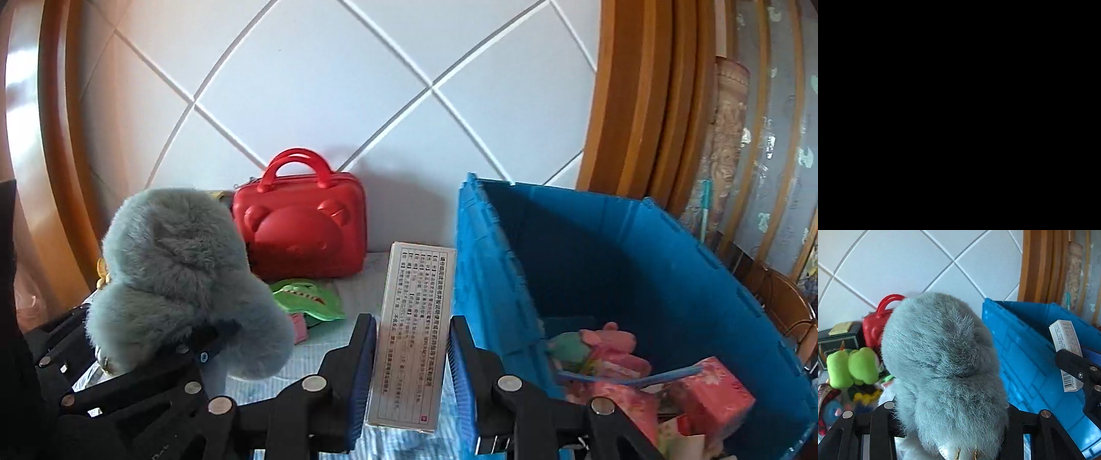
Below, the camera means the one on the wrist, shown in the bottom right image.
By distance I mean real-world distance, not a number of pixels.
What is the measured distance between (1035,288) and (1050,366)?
0.775 meters

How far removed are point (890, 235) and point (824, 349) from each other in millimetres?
599

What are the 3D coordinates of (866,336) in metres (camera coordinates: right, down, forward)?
(-0.372, -0.030, 0.495)

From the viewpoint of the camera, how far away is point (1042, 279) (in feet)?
2.469

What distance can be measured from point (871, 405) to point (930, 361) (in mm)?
513

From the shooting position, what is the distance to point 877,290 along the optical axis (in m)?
0.557

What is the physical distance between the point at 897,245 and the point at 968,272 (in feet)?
1.273

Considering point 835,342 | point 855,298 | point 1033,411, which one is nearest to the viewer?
point 1033,411

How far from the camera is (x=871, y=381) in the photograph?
17.12 inches

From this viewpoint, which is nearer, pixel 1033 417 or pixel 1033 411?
pixel 1033 417

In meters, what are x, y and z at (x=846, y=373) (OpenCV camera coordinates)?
(-0.368, 0.098, 0.369)

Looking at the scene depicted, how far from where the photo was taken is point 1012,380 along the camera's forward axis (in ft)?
1.216

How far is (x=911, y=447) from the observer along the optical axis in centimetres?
6.0

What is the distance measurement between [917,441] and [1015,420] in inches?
2.05

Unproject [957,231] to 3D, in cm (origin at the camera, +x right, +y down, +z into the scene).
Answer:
(0.5, -55.4, 55.9)

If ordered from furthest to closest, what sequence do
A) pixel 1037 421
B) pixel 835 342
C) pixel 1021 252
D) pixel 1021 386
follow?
pixel 1021 252 → pixel 835 342 → pixel 1021 386 → pixel 1037 421

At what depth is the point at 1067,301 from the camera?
3.222 ft

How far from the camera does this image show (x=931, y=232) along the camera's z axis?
20.34 inches

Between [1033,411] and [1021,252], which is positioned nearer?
[1033,411]

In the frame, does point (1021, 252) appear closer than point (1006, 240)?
No

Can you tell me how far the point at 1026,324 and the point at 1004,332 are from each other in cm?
7.8

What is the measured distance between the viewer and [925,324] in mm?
67

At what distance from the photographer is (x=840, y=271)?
1.392ft
